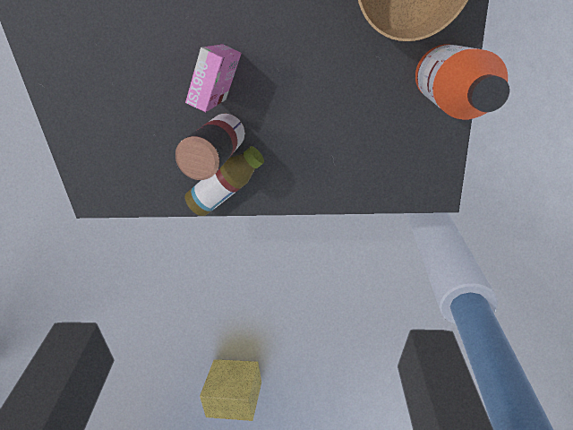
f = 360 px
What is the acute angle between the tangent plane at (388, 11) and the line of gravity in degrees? approx. 90°
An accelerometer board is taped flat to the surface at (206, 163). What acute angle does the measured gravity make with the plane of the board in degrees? approx. 90°
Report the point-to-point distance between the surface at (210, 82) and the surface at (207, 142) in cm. approx. 7.3 centimeters
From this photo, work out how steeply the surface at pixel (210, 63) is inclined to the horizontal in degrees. approx. 0°
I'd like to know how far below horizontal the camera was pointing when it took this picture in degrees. approx. 62°
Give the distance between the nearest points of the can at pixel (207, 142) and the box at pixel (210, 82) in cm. approx. 1.8 centimeters
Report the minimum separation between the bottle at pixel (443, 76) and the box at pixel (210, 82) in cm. approx. 23.0 centimeters
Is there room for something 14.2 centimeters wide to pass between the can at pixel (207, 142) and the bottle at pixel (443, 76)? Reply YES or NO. YES
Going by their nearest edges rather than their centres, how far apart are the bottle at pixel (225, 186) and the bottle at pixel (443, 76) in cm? approx. 22.9 centimeters
